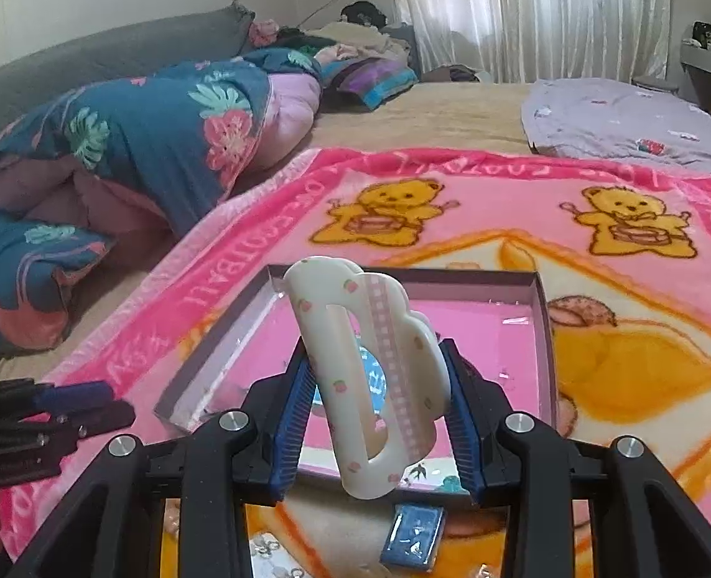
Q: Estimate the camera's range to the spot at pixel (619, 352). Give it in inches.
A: 11.1 inches
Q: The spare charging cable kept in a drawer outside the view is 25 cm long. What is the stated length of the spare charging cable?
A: The stated length of the spare charging cable is 25 cm.
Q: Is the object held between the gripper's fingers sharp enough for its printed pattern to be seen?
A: Yes, the held object is clear enough for its printed pattern to be seen.
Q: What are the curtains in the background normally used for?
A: Curtains are normally used to cover a window, providing privacy and limiting the light that enters.
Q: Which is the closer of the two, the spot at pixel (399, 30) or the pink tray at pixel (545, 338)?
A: the pink tray at pixel (545, 338)
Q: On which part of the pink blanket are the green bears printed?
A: The bears printed towards the far side of the pink blanket are yellow, not green.
